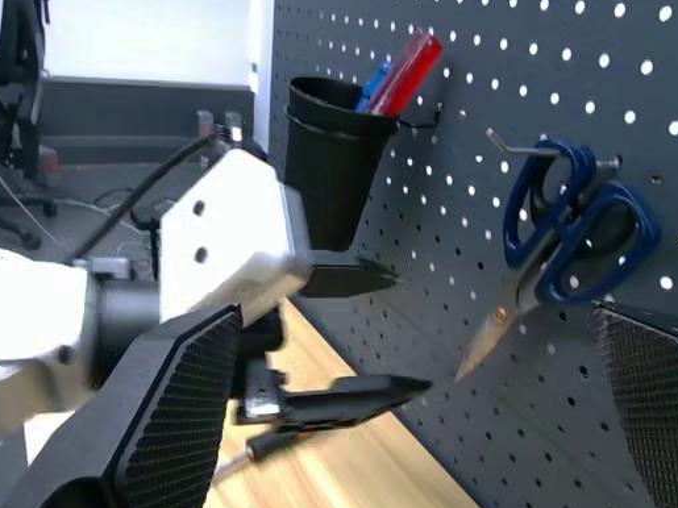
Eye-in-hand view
How far does pixel (33, 358) lie from the point of view of this shot?

180 mm

Identify the one closer to the camera: pixel (286, 444) or pixel (444, 79).

pixel (444, 79)

How far from the camera would you say pixel (524, 467) is?

348 mm

From the camera, how far is pixel (315, 350)?

567 mm

